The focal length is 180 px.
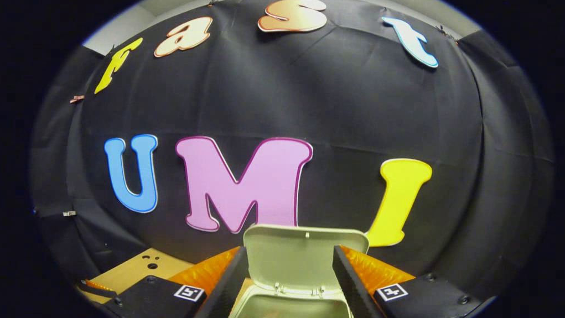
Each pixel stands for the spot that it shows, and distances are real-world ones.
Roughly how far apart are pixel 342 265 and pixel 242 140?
0.361 meters

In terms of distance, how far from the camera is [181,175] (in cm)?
43.6

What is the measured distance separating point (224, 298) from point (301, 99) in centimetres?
40.4

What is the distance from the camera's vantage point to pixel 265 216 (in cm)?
43.3

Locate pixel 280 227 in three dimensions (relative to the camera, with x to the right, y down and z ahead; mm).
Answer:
(-4, 109, 231)

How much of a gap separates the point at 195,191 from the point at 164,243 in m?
0.417

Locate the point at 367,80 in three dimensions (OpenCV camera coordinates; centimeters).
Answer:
(20.0, -22.1, 35.3)

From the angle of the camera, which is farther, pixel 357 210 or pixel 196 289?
pixel 357 210

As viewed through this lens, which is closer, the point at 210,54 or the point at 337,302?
the point at 337,302

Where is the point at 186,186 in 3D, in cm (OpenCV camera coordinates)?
(-27.1, 8.1, 44.0)

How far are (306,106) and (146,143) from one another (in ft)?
1.570

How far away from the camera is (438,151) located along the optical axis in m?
0.342

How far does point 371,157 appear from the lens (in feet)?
1.224

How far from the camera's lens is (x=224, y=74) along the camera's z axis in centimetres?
39.0

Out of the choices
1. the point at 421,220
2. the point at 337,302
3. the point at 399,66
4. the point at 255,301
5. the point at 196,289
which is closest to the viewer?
the point at 196,289

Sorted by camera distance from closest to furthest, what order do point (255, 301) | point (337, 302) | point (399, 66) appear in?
point (337, 302) < point (255, 301) < point (399, 66)

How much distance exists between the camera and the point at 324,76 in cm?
36.6

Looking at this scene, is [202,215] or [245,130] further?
[202,215]

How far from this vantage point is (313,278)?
0.241 meters

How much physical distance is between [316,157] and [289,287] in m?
0.321

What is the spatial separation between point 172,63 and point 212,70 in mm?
171

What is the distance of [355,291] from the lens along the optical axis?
0.215 feet

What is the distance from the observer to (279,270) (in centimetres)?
24.8
